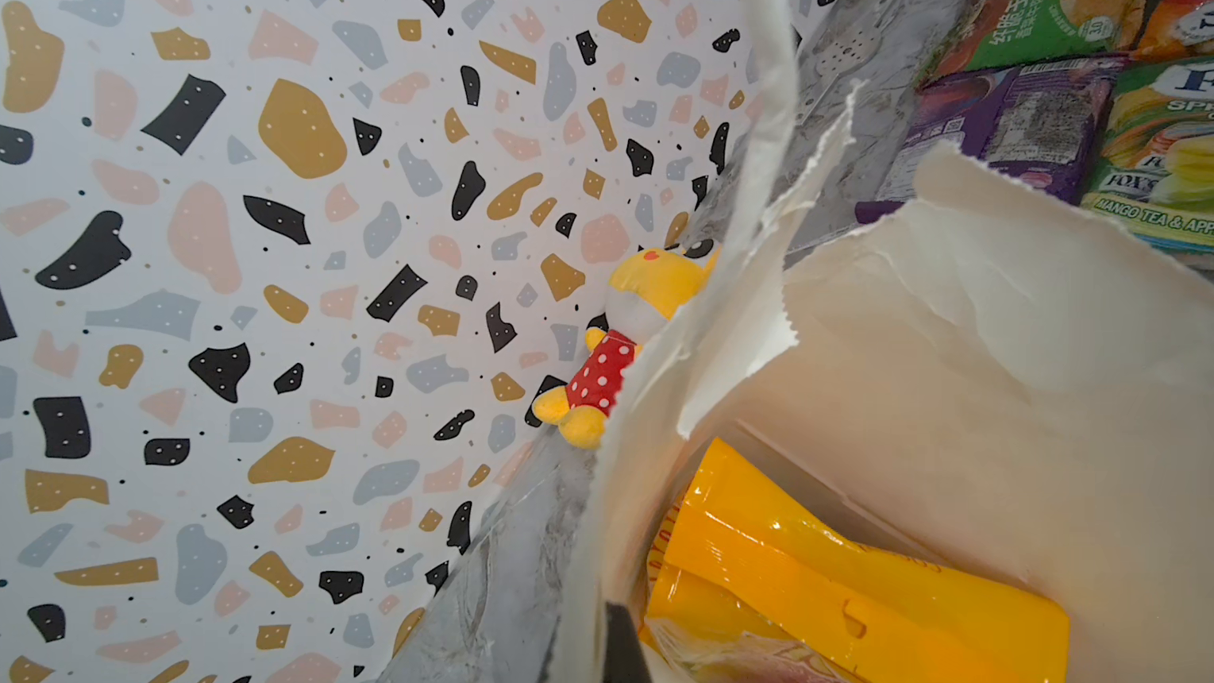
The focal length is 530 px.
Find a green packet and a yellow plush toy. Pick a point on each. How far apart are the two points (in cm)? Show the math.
Green packet: at (1069, 5), depth ~ 39.7 cm
Yellow plush toy: at (657, 280), depth ~ 44.7 cm
Gap in the image plane ~ 35.7 cm
Depth gap = 44.7 - 39.7 = 5.0 cm
Straight-line distance = sqrt(gap in the image plane**2 + depth gap**2) = sqrt(35.7**2 + 5.0**2) = 36.0 cm
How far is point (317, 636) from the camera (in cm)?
50.2
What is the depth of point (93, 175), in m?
0.35
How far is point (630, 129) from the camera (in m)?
0.57
